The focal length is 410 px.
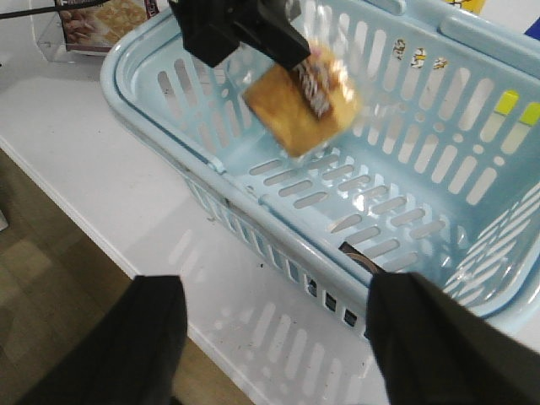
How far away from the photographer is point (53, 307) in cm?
123.6

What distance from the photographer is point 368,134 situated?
1.444 feet

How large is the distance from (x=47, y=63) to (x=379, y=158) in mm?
472

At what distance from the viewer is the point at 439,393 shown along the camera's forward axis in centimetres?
7.2

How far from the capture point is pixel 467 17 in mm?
305

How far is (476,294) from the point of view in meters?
0.23

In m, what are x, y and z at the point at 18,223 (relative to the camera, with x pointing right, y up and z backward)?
(-0.825, -0.101, -1.393)

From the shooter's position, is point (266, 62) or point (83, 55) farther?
point (83, 55)

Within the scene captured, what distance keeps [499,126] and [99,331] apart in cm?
33.9

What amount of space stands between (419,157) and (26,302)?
125.6 cm

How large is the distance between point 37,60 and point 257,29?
0.43 metres

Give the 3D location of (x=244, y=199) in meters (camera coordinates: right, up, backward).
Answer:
(-0.013, -0.004, -0.235)

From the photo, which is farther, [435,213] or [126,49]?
[435,213]

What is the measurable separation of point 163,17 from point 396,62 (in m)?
0.20

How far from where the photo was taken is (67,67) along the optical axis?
0.58 meters

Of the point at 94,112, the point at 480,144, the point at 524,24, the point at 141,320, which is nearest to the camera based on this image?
the point at 141,320

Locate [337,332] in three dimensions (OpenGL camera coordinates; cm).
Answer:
(6.2, -12.5, -37.3)

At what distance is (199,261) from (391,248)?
0.19 m

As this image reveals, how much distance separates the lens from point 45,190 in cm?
47.6

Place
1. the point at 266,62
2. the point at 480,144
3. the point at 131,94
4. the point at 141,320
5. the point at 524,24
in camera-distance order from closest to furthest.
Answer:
the point at 141,320 → the point at 131,94 → the point at 480,144 → the point at 266,62 → the point at 524,24

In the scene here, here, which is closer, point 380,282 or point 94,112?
point 380,282

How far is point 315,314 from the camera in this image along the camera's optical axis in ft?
1.25

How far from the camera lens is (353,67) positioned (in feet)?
1.31
